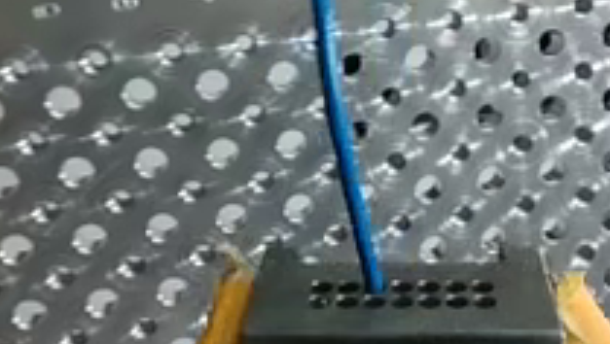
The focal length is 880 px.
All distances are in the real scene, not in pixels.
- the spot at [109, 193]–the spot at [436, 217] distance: 9.7 centimeters
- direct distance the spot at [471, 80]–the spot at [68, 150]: 11.6 centimeters
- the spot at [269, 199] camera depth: 26.1 centimeters
